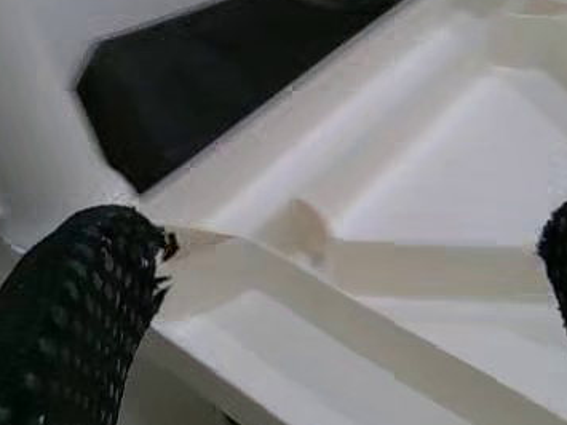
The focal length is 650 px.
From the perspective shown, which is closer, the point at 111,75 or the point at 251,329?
the point at 251,329

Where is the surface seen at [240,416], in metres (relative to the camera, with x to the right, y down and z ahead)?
(-0.016, 0.073, 0.231)

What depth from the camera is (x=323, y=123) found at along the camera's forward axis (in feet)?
1.10

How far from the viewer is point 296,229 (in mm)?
284

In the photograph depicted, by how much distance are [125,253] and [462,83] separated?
313 mm

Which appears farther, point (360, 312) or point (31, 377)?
point (360, 312)

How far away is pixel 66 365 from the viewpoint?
2.77 inches

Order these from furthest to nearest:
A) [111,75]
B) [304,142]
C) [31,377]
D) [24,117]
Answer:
[111,75] > [304,142] > [24,117] > [31,377]

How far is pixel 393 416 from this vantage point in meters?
0.22

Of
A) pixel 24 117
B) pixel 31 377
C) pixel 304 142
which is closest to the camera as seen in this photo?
pixel 31 377

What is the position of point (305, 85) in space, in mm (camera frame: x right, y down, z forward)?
(11, -65, 330)

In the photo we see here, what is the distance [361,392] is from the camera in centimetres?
22.7

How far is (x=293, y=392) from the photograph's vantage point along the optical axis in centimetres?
22.7

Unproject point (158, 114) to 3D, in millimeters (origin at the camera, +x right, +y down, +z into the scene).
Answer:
(-81, -64, 420)

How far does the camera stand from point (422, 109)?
35.1 centimetres

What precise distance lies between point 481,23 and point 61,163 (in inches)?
10.65

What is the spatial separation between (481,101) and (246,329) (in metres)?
0.20

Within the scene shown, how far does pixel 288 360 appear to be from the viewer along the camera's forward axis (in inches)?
9.33

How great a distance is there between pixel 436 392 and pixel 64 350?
0.18 metres

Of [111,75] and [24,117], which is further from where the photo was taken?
[111,75]

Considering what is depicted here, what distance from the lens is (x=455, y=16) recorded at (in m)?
0.40

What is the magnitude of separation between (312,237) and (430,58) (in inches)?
6.30

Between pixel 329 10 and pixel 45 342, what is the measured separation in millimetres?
460
